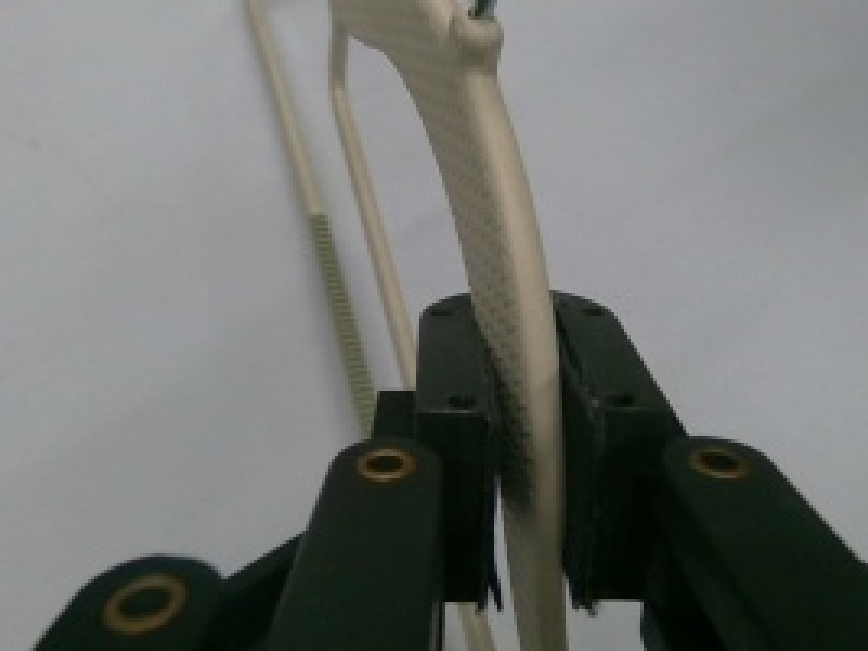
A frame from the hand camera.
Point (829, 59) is 0 mm above the table.
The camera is 188 mm above the table.
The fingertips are 87 mm off the table.
